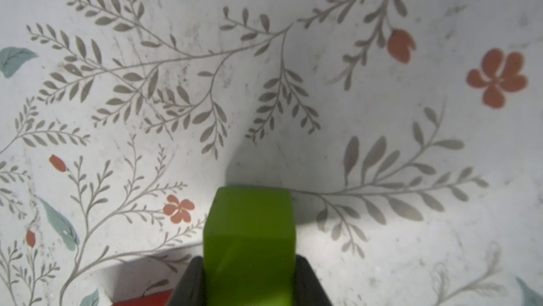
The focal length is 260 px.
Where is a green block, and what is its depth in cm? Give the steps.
Location: (249, 229)
Opposite edges: (205, 274), (293, 274)
Apparent size = 293 - 205 = 88 px
Actual size ≈ 2.7 cm
Distance = focal length · actual size / apparent size = 260 · 2.7 / 88 = 8.0 cm
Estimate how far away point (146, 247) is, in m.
0.13
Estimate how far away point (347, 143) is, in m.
0.10
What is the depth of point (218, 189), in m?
0.11
